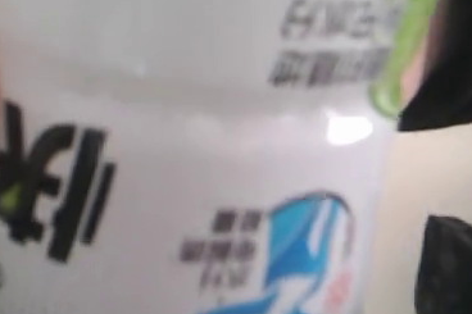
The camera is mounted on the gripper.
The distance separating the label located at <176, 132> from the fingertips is 5.6 centimeters.
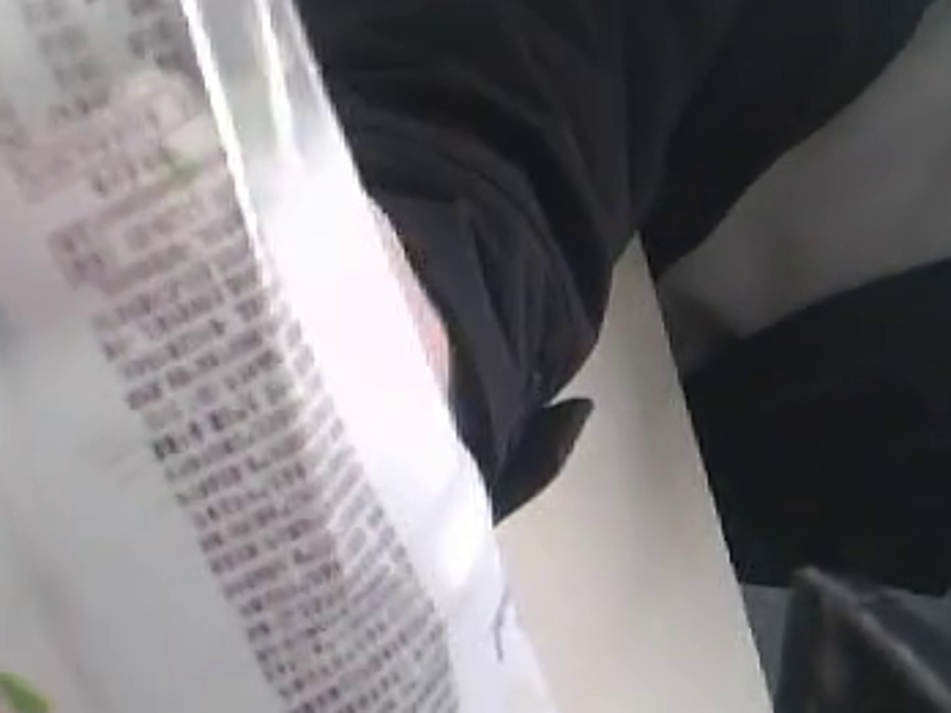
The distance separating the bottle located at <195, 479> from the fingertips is 2.5 centimeters.
